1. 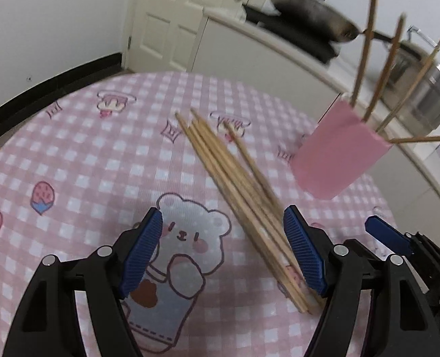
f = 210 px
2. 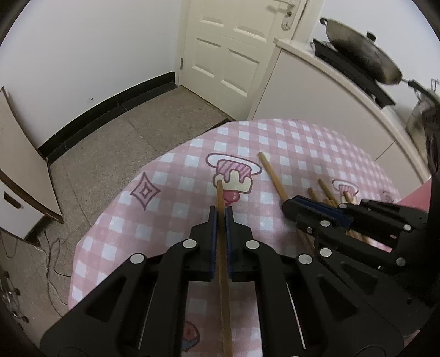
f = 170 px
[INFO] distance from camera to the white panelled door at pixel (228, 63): 995mm
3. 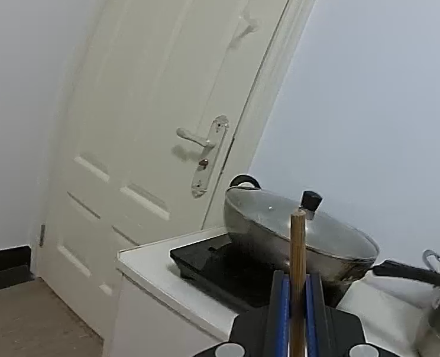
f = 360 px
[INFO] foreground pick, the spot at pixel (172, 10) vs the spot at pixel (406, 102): The spot at pixel (406, 102)
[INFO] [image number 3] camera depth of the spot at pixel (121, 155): 1303mm
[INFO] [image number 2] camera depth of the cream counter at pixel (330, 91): 320mm
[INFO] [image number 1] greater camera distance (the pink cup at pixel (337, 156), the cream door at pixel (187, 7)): The cream door
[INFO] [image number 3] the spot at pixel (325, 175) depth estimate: 924mm
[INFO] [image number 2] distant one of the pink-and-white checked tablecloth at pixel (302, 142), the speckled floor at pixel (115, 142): The speckled floor
